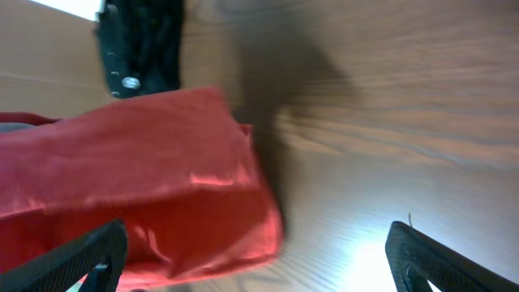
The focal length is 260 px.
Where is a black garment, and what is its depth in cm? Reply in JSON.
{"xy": [139, 27], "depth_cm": 50.0}
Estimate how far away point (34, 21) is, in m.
0.748
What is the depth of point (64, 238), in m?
0.214
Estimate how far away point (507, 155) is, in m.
0.212
